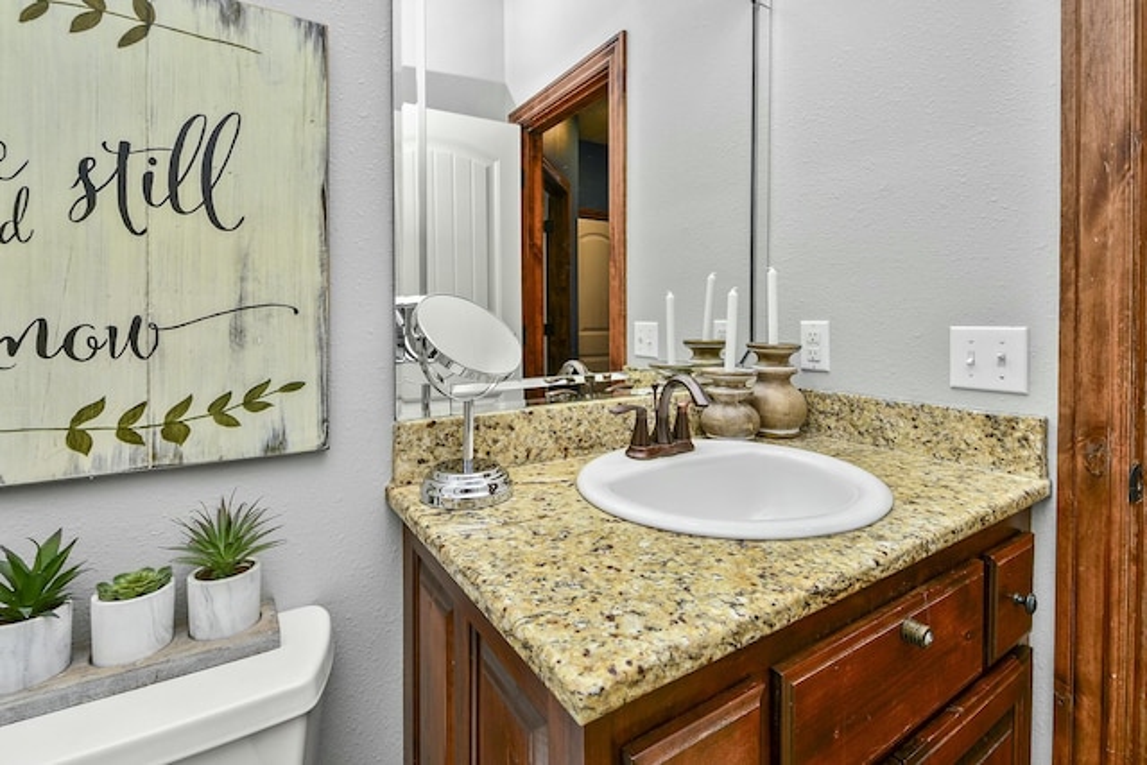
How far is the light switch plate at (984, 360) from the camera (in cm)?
99.8
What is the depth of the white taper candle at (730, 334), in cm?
126.7
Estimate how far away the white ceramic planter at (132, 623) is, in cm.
63.5
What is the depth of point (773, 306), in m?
1.270
